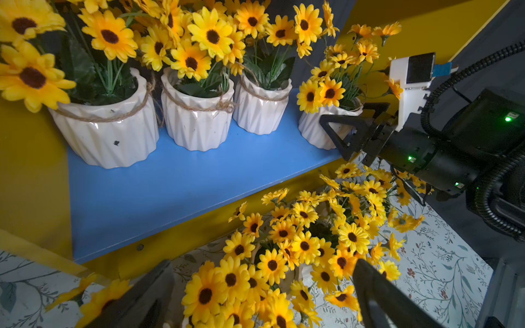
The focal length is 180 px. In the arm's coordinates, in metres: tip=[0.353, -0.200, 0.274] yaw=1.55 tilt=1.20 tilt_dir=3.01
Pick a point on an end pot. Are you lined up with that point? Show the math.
End pot: pixel (313, 130)
Going straight down, the gripper lands at: (233, 296)
Error right in the image ≈ 0.116 m
Error up in the image ≈ 0.231 m
Image right, in the arm's axes = (cos(yaw), sin(yaw)) = (cos(1.55), sin(1.55)) = (0.021, 1.000)
Image up, in the arm's axes = (-sin(yaw), cos(yaw)) = (-1.000, 0.021)
Move = error right × image right + error up × image up = 0.116 × (0.021, 1.000) + 0.231 × (-1.000, 0.021) = (-0.229, 0.121) m
Target = tip + move = (0.353, -0.200) + (-0.229, 0.121) = (0.124, -0.079) m
Distance to move = √((-0.229)² + 0.121²) = 0.259 m
Lined up (within 0.02 m)? 0.259 ≥ 0.02, so no
